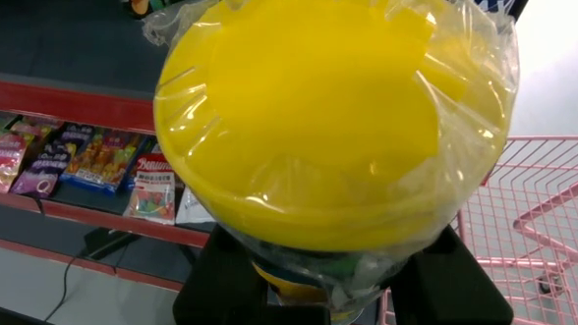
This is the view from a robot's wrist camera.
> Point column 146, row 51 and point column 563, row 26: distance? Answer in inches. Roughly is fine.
Around 97 in, point to point.
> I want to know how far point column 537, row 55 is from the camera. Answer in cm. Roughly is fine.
179 cm or so.
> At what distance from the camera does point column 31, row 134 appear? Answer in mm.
Its depth is about 874 mm.
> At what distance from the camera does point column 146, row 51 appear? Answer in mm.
Somewhere near 416 mm.
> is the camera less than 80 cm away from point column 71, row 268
no
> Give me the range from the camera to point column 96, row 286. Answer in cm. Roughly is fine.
Somewhere near 114 cm.
